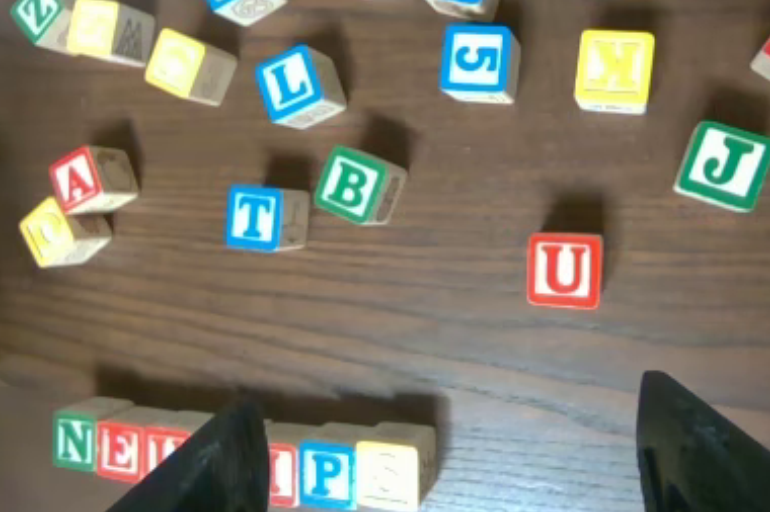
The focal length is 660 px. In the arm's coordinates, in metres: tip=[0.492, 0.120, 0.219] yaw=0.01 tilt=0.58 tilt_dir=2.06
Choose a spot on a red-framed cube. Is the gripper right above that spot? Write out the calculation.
Red-framed cube: pixel (566, 253)
Spot straight below the gripper: (565, 314)
Error right in the picture: about 0.000 m
Error up in the picture: about 0.026 m
Picture right, in the arm's axes = (cos(yaw), sin(yaw)) = (cos(0.01), sin(0.01)) = (1.000, 0.010)
Picture up, in the arm's axes = (-sin(yaw), cos(yaw)) = (-0.010, 1.000)
Move = error right * picture right + error up * picture up = 0.000 * (1.000, 0.010) + 0.026 * (-0.010, 1.000) = (0.000, 0.026) m
New position = tip + move = (0.492, 0.120) + (0.000, 0.026) = (0.492, 0.146) m
Length of the move = sqrt(0.000^2 + 0.026^2) = 0.026 m
Lined up (within 0.02 m)? 0.026 >= 0.02, so no
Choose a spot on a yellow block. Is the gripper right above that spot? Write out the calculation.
Yellow block: pixel (614, 57)
Spot straight below the gripper: (565, 314)
Error right in the picture: about 0.022 m
Error up in the picture: about 0.108 m
Picture right, in the arm's axes = (cos(yaw), sin(yaw)) = (cos(0.01), sin(0.01)) = (1.000, 0.010)
Picture up, in the arm's axes = (-sin(yaw), cos(yaw)) = (-0.010, 1.000)
Move = error right * picture right + error up * picture up = 0.022 * (1.000, 0.010) + 0.108 * (-0.010, 1.000) = (0.021, 0.108) m
New position = tip + move = (0.492, 0.120) + (0.021, 0.108) = (0.513, 0.228) m
Length of the move = sqrt(0.021^2 + 0.108^2) = 0.110 m
Lined up (within 0.02 m)? 0.110 >= 0.02, so no
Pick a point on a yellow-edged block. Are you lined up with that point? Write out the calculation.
Yellow-edged block: pixel (65, 239)
Spot straight below the gripper: (565, 314)
Error right in the picture: about -0.272 m
Error up in the picture: about 0.031 m
Picture right, in the arm's axes = (cos(yaw), sin(yaw)) = (cos(0.01), sin(0.01)) = (1.000, 0.010)
Picture up, in the arm's axes = (-sin(yaw), cos(yaw)) = (-0.010, 1.000)
Move = error right * picture right + error up * picture up = -0.272 * (1.000, 0.010) + 0.031 * (-0.010, 1.000) = (-0.272, 0.028) m
New position = tip + move = (0.492, 0.120) + (-0.272, 0.028) = (0.220, 0.148) m
Length of the move = sqrt((-0.272)^2 + 0.028^2) = 0.273 m
Lined up (within 0.02 m)? 0.273 >= 0.02, so no
